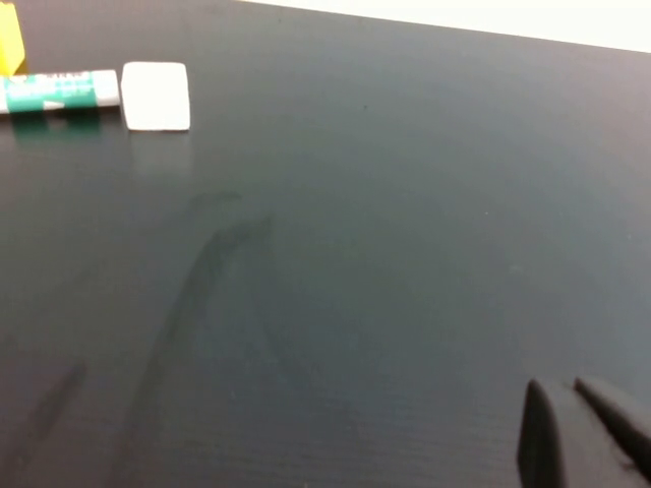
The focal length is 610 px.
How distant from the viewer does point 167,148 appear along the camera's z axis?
0.289 metres

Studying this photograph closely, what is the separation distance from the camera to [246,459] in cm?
17.7

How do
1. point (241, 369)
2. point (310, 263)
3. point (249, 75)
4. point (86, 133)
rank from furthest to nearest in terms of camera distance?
point (249, 75), point (86, 133), point (310, 263), point (241, 369)

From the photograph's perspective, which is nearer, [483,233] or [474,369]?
[474,369]

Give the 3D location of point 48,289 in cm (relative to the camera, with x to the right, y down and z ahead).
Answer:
(-9.4, 1.3, 21.6)

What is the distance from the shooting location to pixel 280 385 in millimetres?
197

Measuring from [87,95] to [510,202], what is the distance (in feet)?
0.682

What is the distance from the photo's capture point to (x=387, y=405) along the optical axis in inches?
7.72

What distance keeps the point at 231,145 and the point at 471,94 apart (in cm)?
15.7

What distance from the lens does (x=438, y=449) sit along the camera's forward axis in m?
0.186

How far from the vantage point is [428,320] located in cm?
22.5

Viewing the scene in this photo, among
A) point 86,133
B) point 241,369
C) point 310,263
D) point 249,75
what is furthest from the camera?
point 249,75

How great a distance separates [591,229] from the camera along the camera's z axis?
280 millimetres

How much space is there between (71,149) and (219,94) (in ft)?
0.291

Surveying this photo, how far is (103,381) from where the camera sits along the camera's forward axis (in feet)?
0.625

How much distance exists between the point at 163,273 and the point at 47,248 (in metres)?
0.045

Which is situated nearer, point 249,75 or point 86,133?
point 86,133

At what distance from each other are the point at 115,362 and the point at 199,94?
0.181 metres

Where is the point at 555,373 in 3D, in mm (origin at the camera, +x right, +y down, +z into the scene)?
(82, 42, 214)

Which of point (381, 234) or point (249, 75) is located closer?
point (381, 234)

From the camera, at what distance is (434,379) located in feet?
0.675

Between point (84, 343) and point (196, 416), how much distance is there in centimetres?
4.6

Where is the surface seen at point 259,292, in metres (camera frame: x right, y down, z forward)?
(-0.021, 0.015, 0.226)
